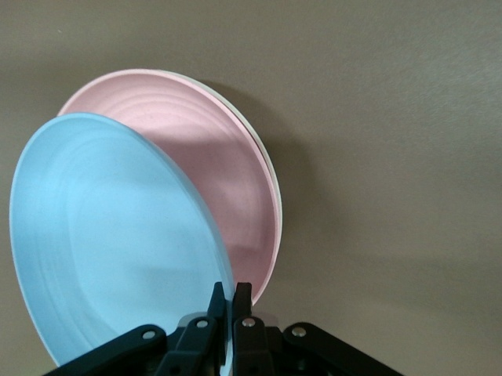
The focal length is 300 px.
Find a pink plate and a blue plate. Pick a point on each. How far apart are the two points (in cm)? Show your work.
Pink plate: pixel (185, 117), depth ≈ 20.1 cm
Blue plate: pixel (119, 248), depth ≈ 19.4 cm
Gap in the image plane ≈ 9.5 cm
Depth gap = 20.1 − 19.4 = 0.7 cm
Total distance = √(gap in the image plane² + depth gap²) = √(9.5² + 0.7²) = 9.5 cm
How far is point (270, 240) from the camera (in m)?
0.20
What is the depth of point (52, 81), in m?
0.25
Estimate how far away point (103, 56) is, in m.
0.23
